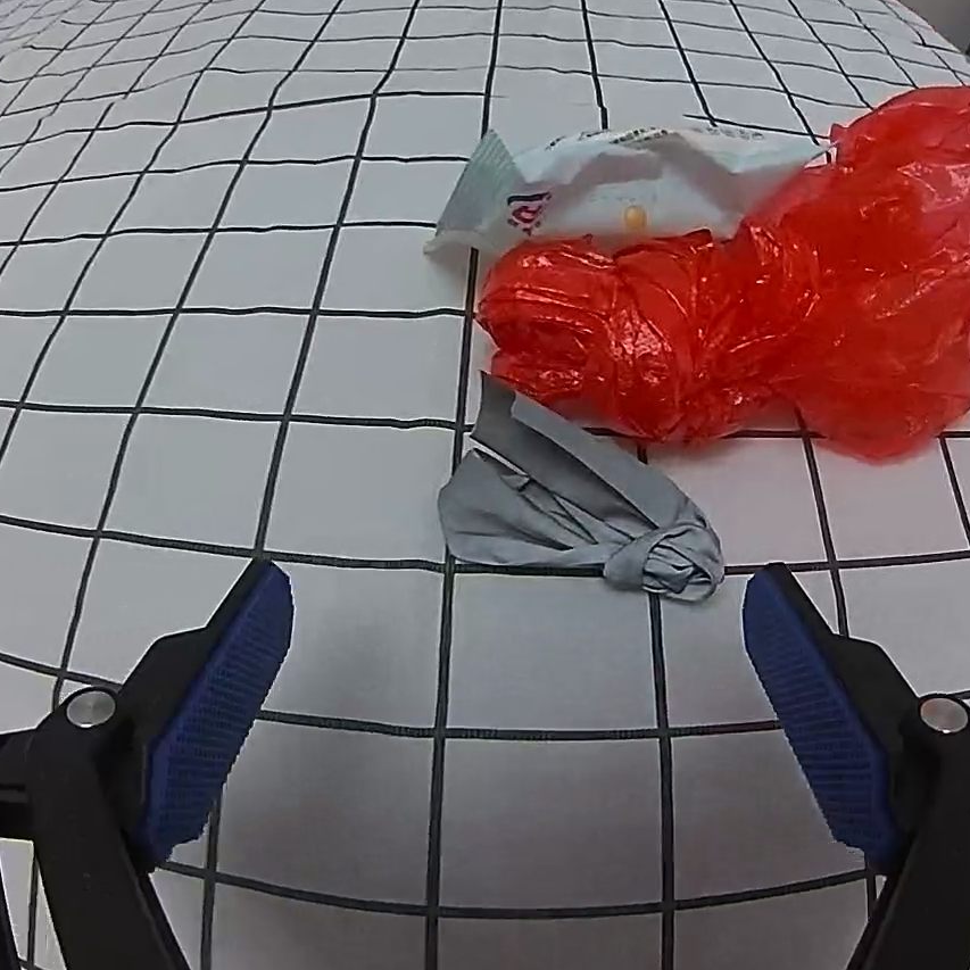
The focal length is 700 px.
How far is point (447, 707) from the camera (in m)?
0.14
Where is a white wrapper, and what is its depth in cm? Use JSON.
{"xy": [611, 189], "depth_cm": 16.9}
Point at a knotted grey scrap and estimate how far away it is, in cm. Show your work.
Position in the image: (577, 519)
Opposite edges: (459, 461), (722, 554)
Apparent span = √((722 - 459)² + (554 - 461)²) = 279 px
True span ≈ 6.2 cm
Distance from the camera = focal length × true span / apparent span = 700 × 6.2 / 279 = 15.6 cm
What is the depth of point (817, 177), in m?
0.16
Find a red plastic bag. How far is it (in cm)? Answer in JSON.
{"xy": [793, 285], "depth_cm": 14.8}
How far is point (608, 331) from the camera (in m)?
0.15
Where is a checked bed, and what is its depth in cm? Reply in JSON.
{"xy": [65, 308], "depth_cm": 20.1}
